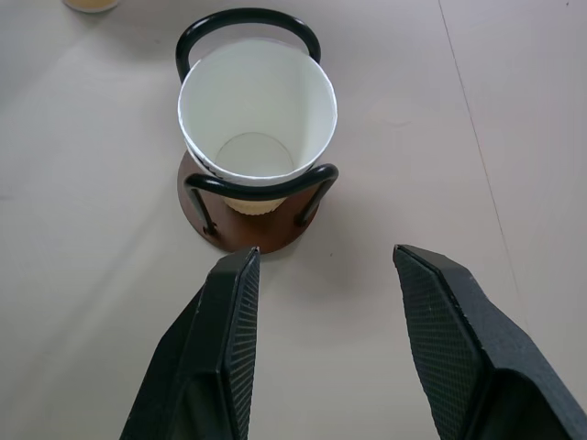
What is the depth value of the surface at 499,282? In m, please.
0.268 m.
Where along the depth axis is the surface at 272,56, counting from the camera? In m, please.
0.189 m.
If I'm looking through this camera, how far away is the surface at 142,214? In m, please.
0.243 m.
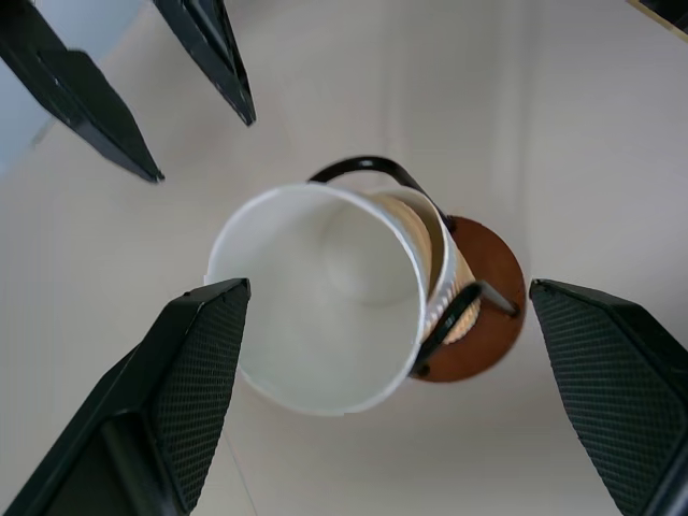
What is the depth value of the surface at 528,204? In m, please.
0.238 m.
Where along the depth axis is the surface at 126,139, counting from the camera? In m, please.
0.142 m.
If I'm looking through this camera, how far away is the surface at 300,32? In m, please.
0.321 m.
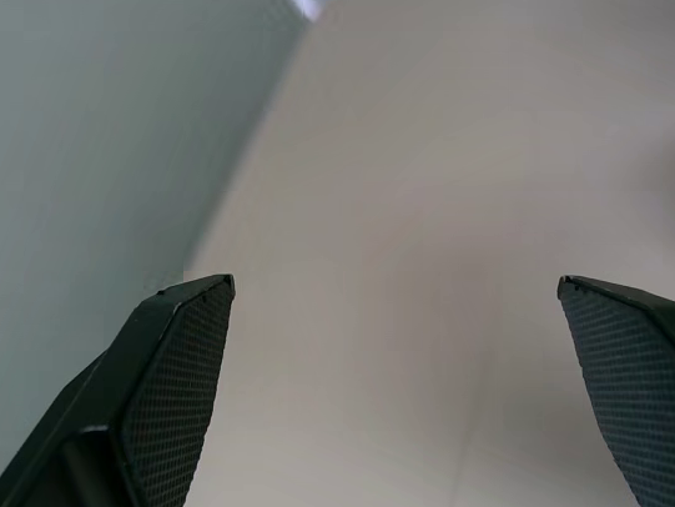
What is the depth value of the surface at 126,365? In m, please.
0.064 m.
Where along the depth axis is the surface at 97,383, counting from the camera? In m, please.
0.062 m.
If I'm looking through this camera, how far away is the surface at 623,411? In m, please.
0.080 m.
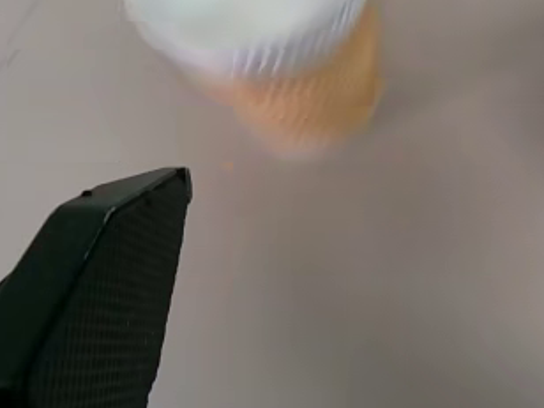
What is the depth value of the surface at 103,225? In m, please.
0.075 m.
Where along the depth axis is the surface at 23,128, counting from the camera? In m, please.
0.303 m.
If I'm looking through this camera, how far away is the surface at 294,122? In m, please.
0.219 m.
